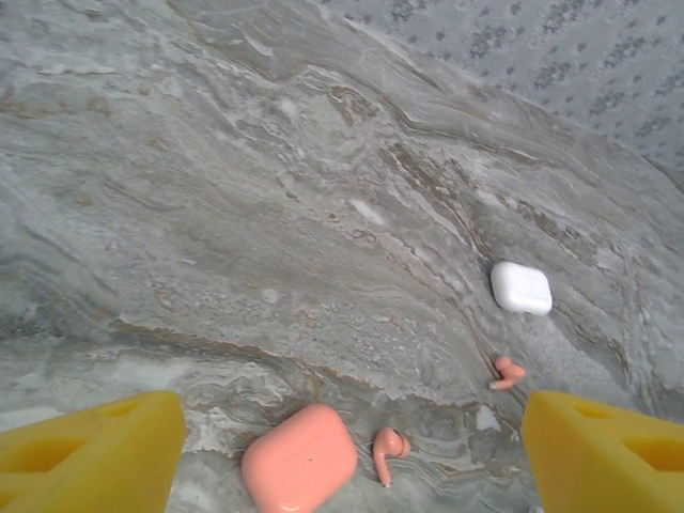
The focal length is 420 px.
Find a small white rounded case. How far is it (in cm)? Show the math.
Location: (521, 286)
Edges: (518, 312), (524, 266)
Apparent size = √((524 - 518)² + (312 - 266)²) = 46 px
Physical size ≈ 4.1 cm
Distance = focal length × physical size / apparent size = 420 × 4.1 / 46 = 37.4 cm
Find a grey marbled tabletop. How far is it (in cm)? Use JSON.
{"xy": [267, 192], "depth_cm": 30.2}
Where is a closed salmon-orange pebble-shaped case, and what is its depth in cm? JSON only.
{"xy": [299, 470], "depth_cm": 20.8}
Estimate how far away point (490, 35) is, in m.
0.503
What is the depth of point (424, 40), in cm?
50.5
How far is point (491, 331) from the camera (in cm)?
34.1
